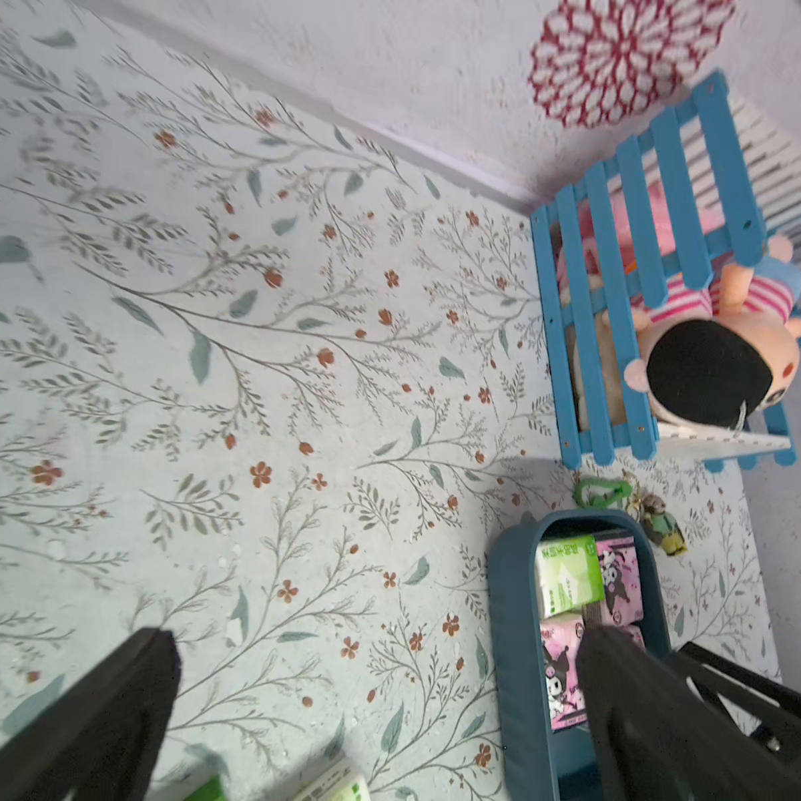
Please tell me how far I should go up or down in the gripper's frame to center on the dark teal storage box at (x=551, y=771). [centimetres] Approximately 27.2cm down.
The pink pack at (x=565, y=627): nearer than 50cm to the end effector's fingertips? yes
How far forward is the dark teal storage box at (x=551, y=771), measured from the fingertips along where the gripper points, in centimetres? 10.5cm or so.
The dark teal storage box at (x=551, y=771) is on the left or the right of the end effector? I'd say right.
